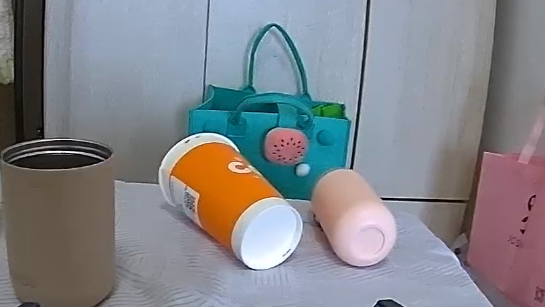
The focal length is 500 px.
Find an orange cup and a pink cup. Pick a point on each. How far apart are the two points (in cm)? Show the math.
Orange cup: at (231, 199), depth ≈ 39.3 cm
Pink cup: at (355, 217), depth ≈ 39.0 cm
Offset across the image ≈ 10.1 cm
Depth offset = 39.3 - 39.0 = 0.3 cm
Total distance = sqrt(offset across the image^2 + depth offset^2) = sqrt(10.1^2 + 0.3^2) = 10.1 cm
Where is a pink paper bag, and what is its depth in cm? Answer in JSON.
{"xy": [529, 229], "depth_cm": 77.6}
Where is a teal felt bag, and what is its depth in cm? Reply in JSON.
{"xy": [271, 135], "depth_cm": 84.3}
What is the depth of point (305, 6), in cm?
98.0
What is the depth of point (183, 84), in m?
1.024
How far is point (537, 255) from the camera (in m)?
0.738
